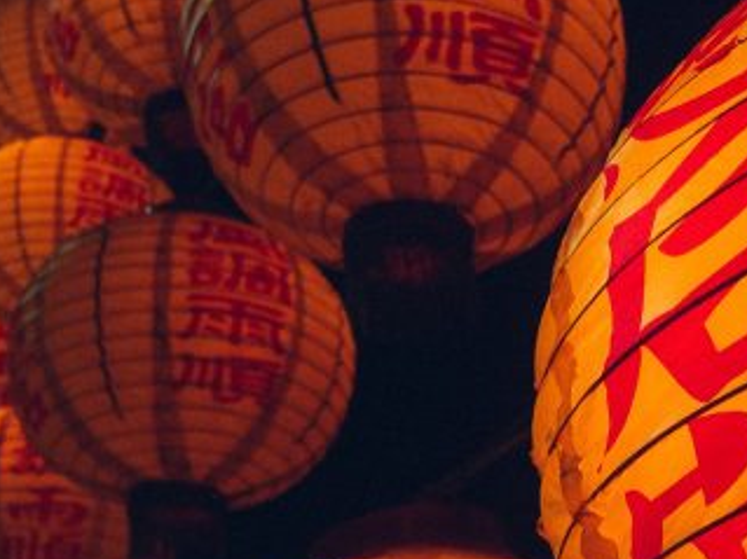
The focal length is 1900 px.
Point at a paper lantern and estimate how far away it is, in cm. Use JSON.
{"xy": [181, 361], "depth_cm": 189.7}
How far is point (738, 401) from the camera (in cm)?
96.9
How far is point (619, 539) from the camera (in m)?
1.026
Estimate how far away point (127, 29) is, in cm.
210.6
